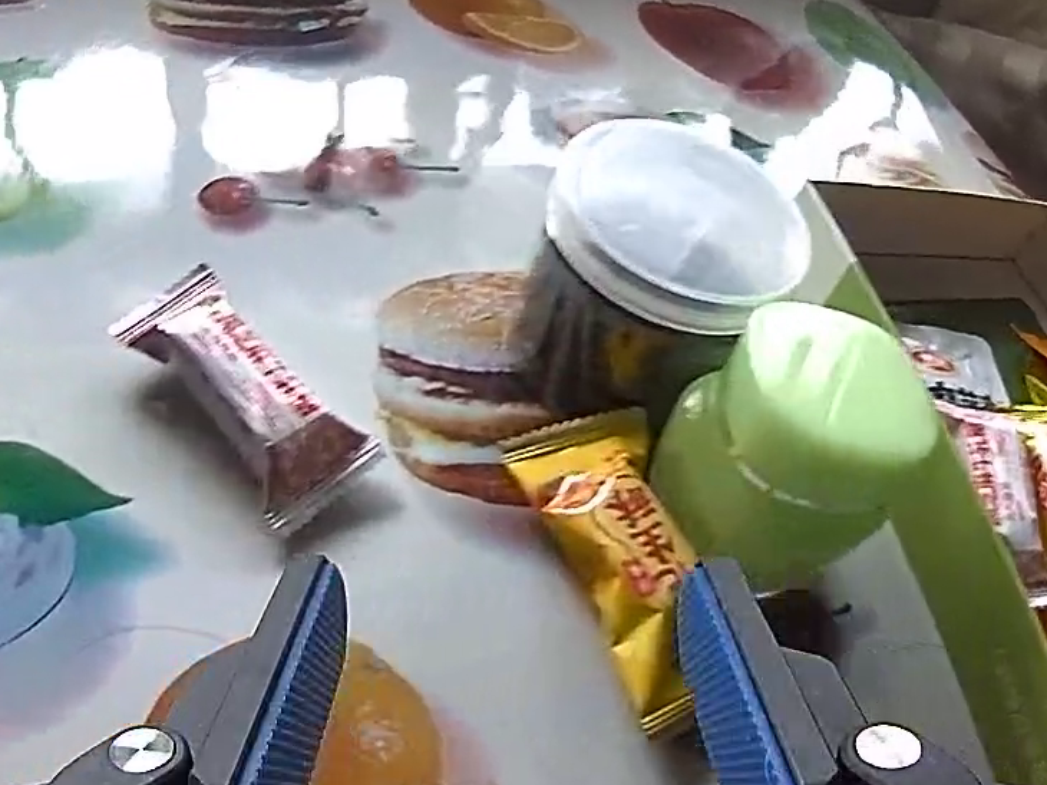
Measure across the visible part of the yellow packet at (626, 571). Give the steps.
Actual size ≈ 2.7 cm
Endpoints: (584, 594), (685, 540)
Size in the image = √((685 − 584)² + (594 − 540)²) = 115 px
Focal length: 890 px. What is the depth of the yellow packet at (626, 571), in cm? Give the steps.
Depth = focal length × actual size ÷ size in the image = 890 × 2.7 ÷ 115 = 20.9 cm
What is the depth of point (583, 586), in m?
0.210
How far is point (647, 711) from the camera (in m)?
0.184
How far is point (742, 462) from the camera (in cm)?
18.7
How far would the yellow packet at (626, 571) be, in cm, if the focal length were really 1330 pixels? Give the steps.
Depth = focal length × actual size ÷ size in the image = 1330 × 2.7 ÷ 115 = 31.2 cm
